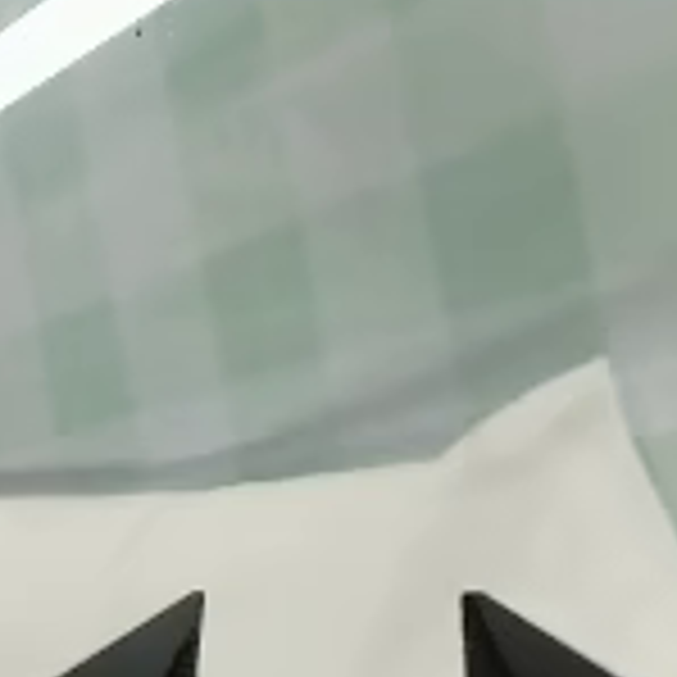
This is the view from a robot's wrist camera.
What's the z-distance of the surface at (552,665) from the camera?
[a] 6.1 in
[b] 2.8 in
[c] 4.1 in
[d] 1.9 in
[a]
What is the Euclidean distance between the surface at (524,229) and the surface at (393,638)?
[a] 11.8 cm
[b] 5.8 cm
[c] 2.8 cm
[a]
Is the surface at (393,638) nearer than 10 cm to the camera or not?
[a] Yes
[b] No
[b]
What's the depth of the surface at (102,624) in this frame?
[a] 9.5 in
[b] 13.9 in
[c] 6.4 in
[b]
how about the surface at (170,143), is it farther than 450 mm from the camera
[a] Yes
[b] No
[b]
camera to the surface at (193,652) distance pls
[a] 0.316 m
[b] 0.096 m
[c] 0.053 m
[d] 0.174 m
[d]
